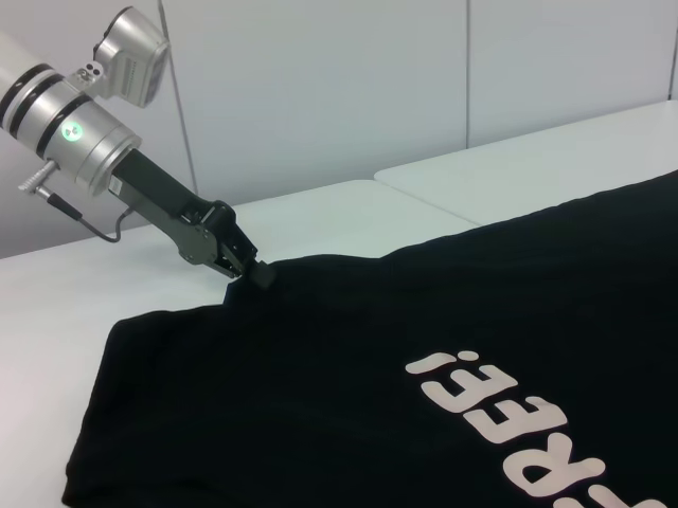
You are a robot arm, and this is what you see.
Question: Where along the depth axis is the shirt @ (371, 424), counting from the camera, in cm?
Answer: 36.9 cm

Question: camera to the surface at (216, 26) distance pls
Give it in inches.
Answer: 29.4 in

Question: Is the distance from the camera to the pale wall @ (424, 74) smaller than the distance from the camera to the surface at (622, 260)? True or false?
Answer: False

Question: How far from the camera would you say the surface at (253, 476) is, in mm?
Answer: 337 mm

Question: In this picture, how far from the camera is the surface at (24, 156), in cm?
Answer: 71.5 cm

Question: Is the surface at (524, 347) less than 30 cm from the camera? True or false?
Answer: False

